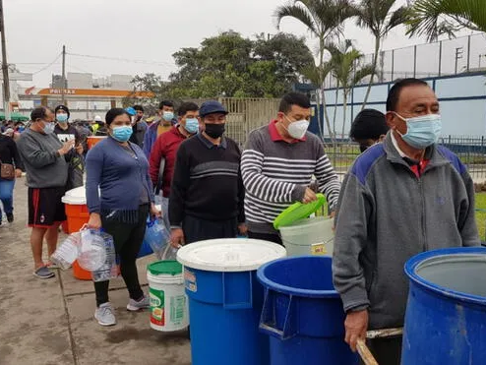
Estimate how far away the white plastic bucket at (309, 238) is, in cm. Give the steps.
Edges: (280, 236), (333, 236)
Actual size ≈ 33.8 cm
Apparent size = 333 − 280 = 53 px
Focal length ≈ 500 px
Distance = focal length × actual size / apparent size = 500 × 33.8 / 53 = 318.9 cm
